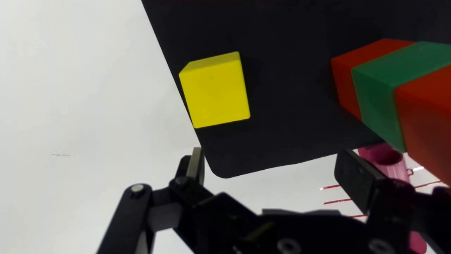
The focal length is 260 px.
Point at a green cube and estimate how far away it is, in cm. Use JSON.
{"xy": [379, 75], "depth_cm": 16.3}
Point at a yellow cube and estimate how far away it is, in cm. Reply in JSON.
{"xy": [212, 78], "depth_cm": 20.2}
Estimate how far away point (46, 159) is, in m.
0.30
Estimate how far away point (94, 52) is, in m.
0.25
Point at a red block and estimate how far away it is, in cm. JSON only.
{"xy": [371, 51], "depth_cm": 21.2}
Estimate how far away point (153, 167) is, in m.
0.30
